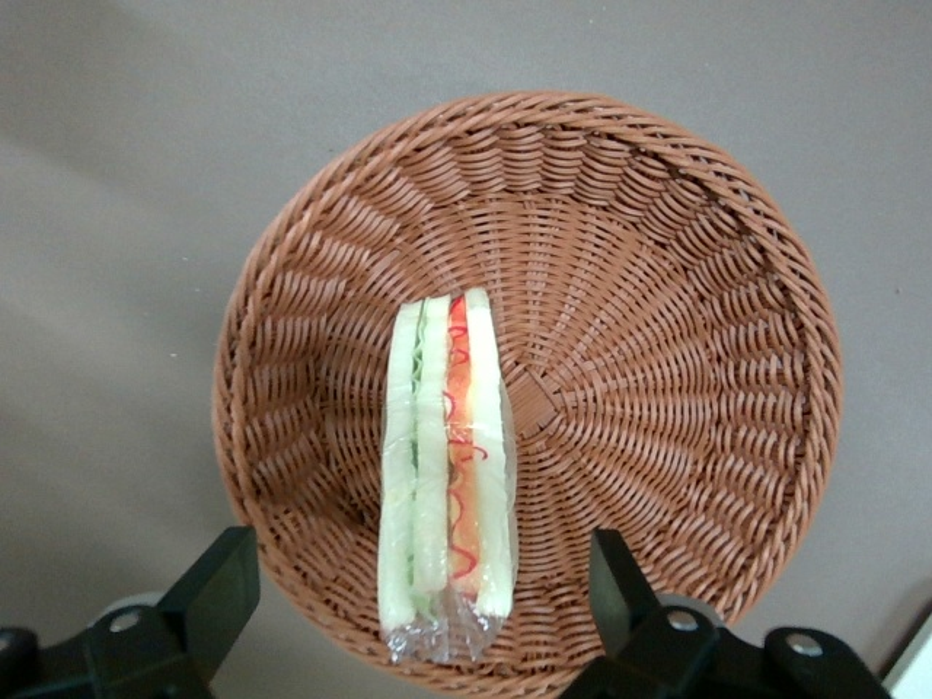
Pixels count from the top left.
1. Is the basket @ column 699, row 350 still farther away than 6cm along the line the tool tip is pointing?
yes
2. Is the sandwich @ column 444, row 466 still farther away than 3cm along the line the tool tip is pointing?
yes
3. What lateral correction lines the TCP up with the basket @ column 699, row 350?
right by 14cm
4. Quick one: in the hand's frame, is the basket @ column 699, row 350 up or down from the tool line, and how far?
up by 3cm
